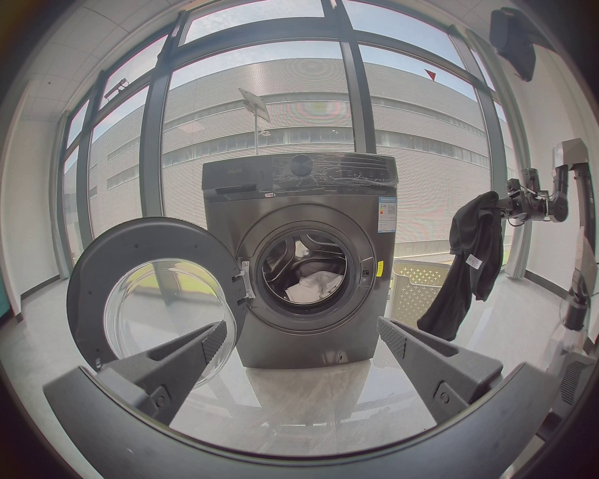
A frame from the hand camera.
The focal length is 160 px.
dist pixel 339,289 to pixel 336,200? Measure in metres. 0.33 metres
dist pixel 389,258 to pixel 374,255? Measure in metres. 0.06 metres
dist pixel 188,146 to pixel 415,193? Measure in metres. 1.62 metres
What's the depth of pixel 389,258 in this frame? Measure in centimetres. 50 centimetres
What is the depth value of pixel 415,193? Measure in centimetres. 91 centimetres
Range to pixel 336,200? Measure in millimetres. 448 millimetres
